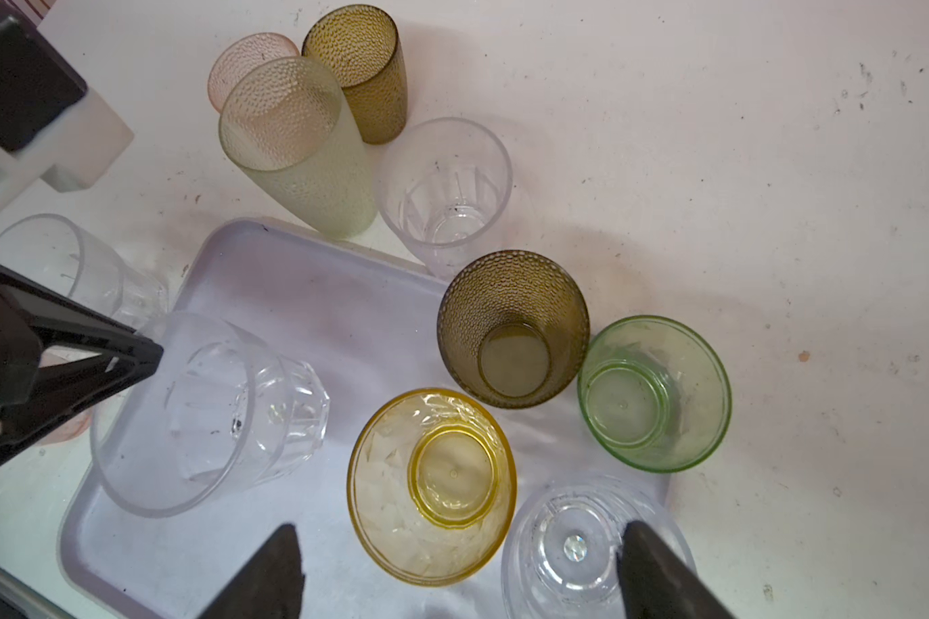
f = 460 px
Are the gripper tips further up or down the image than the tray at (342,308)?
down
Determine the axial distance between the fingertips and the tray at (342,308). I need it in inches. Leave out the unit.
9.8
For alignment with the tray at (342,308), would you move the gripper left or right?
left
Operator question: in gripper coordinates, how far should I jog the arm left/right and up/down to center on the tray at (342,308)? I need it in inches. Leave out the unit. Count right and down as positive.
(-3.2, 3.3)
